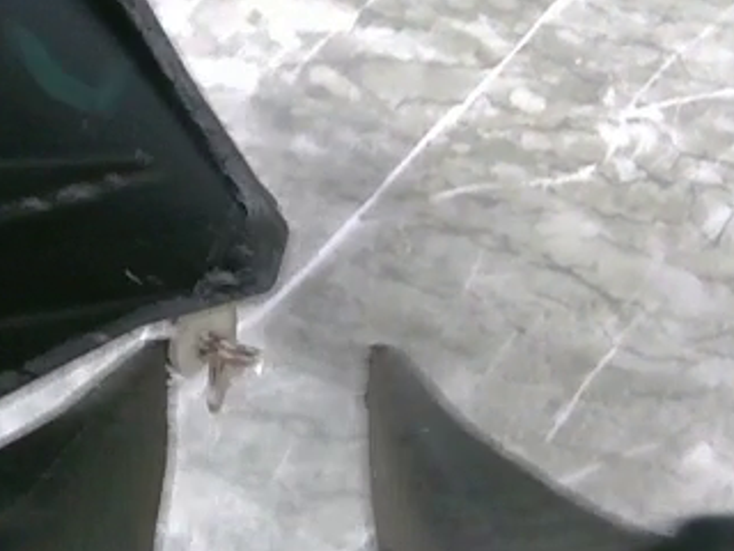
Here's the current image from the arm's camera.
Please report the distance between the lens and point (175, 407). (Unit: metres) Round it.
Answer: 0.24 metres.
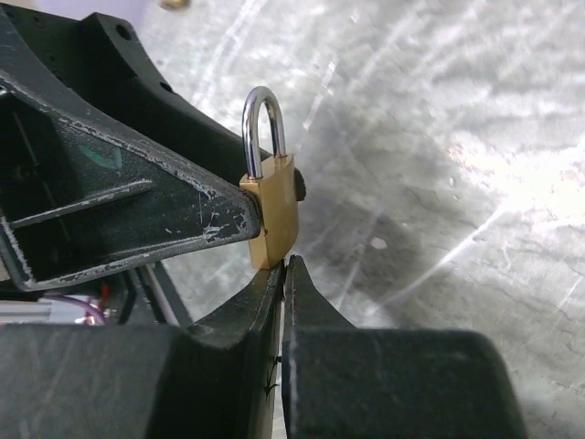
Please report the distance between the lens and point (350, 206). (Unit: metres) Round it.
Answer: 0.18 metres.
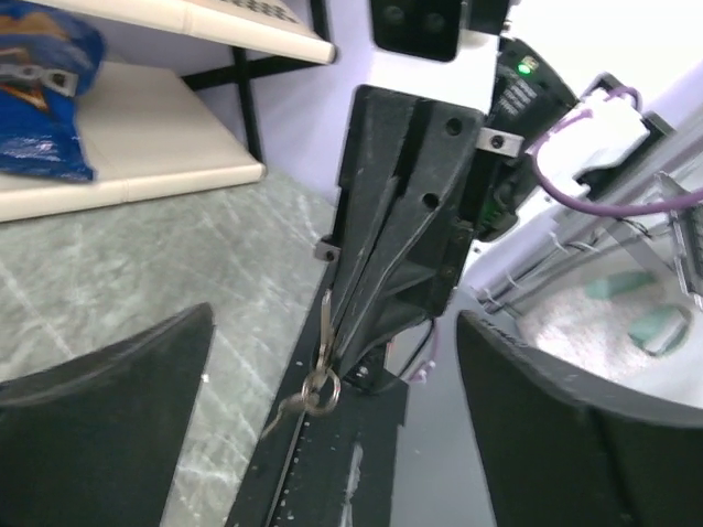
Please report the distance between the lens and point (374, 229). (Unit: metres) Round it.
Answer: 0.18 metres.
